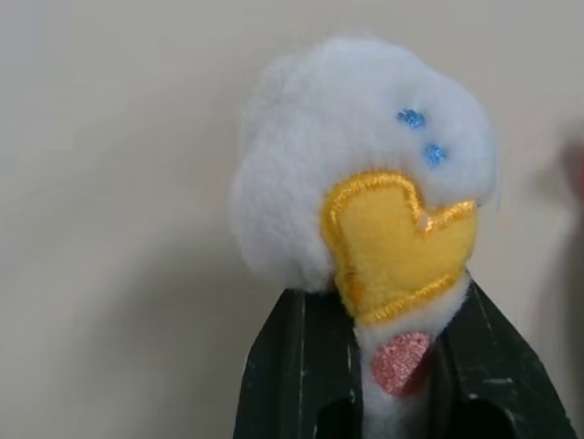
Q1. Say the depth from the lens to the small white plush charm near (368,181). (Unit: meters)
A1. 0.068 m

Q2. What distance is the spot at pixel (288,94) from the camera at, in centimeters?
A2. 7.6 cm

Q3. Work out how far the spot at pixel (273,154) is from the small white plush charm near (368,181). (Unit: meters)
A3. 0.014 m

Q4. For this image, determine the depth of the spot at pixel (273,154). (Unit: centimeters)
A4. 7.3 cm

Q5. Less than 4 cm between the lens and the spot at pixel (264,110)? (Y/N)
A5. N

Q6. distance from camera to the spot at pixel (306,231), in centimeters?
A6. 6.9 cm

